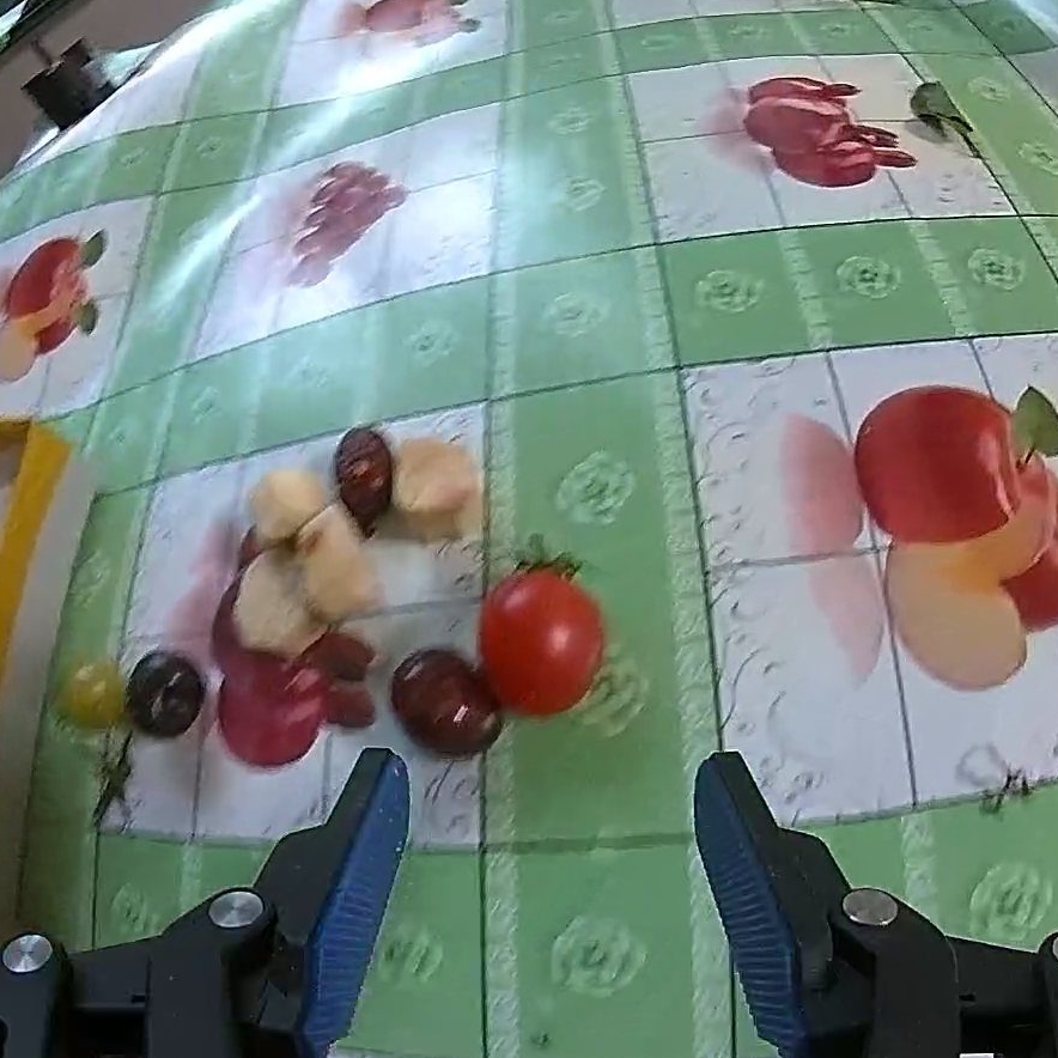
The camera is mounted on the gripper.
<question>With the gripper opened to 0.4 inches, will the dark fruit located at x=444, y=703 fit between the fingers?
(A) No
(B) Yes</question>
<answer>A</answer>
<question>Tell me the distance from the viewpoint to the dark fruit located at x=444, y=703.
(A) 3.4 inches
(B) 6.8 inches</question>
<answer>B</answer>
